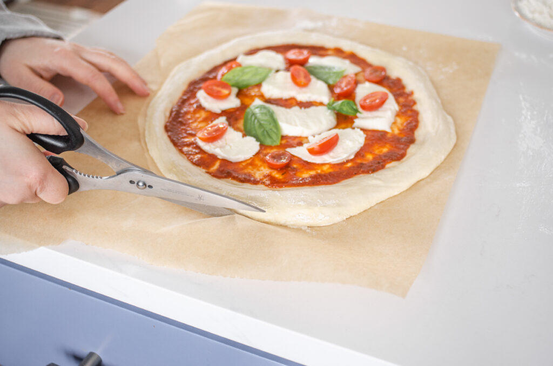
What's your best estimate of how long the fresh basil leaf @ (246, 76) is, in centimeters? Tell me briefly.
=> It's about 5.6 cm long.
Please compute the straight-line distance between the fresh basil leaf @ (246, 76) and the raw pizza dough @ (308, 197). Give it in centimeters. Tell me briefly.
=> They're about 19.7 cm apart.
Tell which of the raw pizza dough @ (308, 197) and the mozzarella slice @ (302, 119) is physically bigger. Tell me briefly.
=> The raw pizza dough is larger.
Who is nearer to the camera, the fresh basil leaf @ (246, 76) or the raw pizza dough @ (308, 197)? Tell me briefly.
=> Looks like the raw pizza dough.
